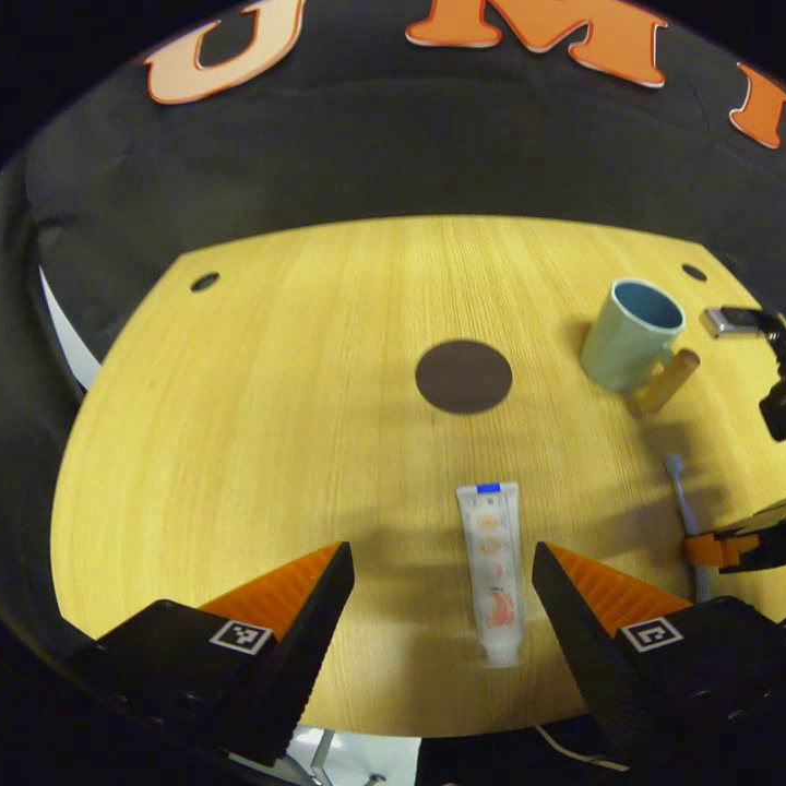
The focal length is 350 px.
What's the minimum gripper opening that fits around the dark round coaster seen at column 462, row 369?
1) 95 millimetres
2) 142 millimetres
1)
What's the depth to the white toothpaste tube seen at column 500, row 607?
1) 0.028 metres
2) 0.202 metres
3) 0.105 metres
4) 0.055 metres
2)
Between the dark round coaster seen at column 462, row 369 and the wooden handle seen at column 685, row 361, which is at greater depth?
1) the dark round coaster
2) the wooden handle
1)
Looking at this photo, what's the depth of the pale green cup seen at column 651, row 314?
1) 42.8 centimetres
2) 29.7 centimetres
2)
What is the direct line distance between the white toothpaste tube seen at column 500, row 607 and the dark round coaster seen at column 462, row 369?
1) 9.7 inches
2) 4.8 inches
1)
